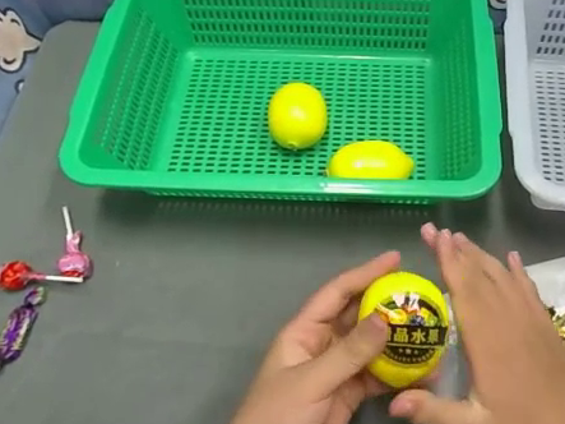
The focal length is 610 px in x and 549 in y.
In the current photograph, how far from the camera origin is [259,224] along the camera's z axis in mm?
587

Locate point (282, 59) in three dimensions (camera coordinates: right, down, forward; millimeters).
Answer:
(-1, -184, 660)

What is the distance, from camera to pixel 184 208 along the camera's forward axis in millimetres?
596

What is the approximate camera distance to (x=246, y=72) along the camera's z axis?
25.79 inches

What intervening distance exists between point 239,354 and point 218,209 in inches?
5.81

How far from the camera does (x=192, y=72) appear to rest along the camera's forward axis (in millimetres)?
660

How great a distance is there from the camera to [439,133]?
57.5 cm

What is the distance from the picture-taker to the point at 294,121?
57.0cm

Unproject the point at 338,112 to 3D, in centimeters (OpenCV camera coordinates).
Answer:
(5.6, -11.2, 61.6)

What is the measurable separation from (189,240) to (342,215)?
5.60 inches

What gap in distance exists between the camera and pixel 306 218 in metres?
0.582

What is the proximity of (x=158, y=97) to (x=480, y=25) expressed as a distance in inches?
12.83

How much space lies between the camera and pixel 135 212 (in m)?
0.603

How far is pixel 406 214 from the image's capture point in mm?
565

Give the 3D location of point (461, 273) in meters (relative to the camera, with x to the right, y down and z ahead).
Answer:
(0.112, 0.044, 0.381)
